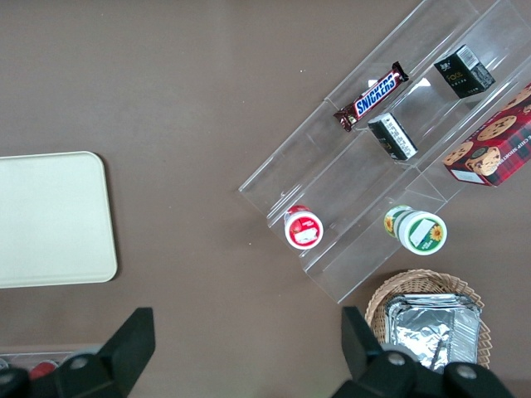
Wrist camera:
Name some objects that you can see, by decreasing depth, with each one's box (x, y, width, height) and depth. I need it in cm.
1. wicker basket: [365, 269, 127, 99]; 64.5 cm
2. clear plastic tray: [240, 0, 291, 302]; 61.9 cm
3. chocolate candy bar: [334, 62, 75, 70]; 51.5 cm
4. chocolate candy bar: [368, 113, 49, 47]; 43.2 cm
5. red white round container: [285, 205, 39, 45]; 42.7 cm
6. green white round container: [393, 211, 54, 44]; 38.8 cm

